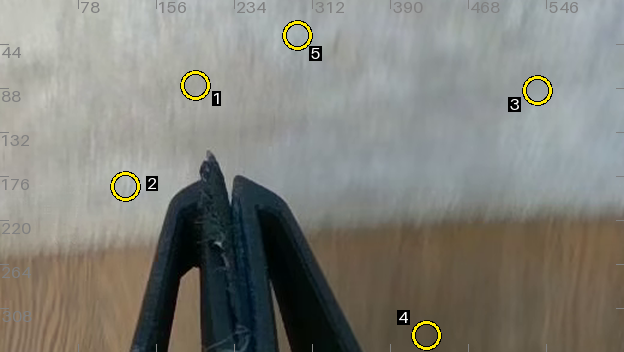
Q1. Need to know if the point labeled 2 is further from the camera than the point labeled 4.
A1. No

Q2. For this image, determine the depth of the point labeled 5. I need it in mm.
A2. 435

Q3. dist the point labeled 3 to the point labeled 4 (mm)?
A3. 172

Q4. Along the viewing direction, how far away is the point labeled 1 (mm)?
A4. 436

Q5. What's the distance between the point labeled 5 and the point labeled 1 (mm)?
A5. 62

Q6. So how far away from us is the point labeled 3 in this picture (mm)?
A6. 467

